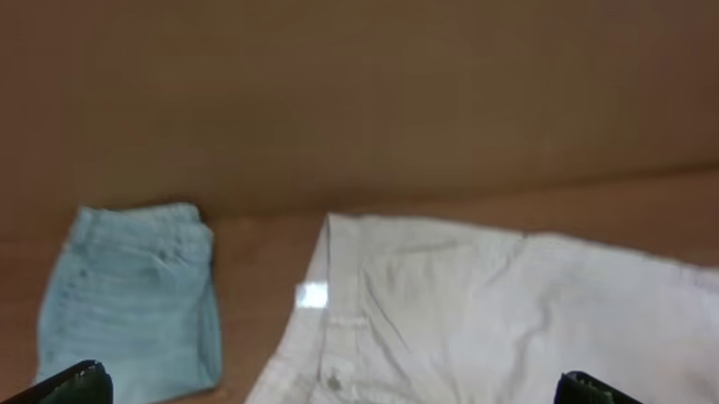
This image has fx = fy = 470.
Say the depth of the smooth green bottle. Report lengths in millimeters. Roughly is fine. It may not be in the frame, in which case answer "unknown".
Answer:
unknown
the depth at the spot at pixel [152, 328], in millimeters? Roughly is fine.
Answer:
571
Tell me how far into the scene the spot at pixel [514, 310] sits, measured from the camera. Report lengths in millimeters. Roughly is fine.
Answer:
609
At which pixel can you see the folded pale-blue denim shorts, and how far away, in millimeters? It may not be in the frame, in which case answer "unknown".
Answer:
[135, 300], 590mm
